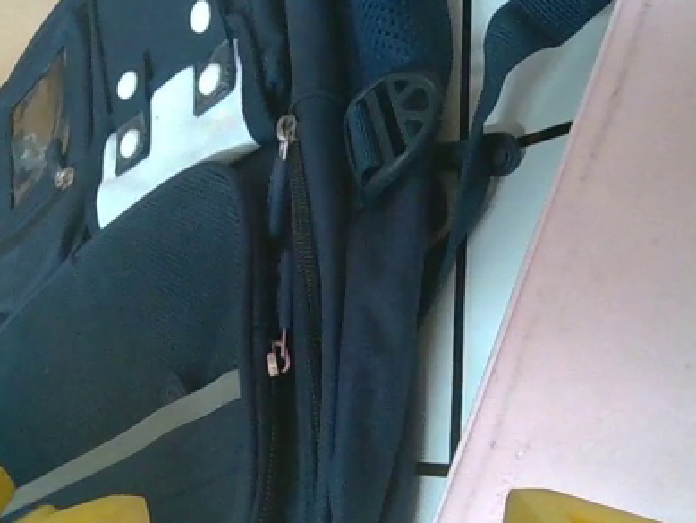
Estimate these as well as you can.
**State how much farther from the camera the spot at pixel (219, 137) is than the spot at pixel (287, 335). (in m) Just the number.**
0.052

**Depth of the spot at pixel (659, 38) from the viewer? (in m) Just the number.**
0.164

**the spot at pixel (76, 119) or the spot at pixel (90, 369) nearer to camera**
spot at pixel (90, 369)

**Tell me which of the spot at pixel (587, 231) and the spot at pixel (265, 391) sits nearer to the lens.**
spot at pixel (587, 231)

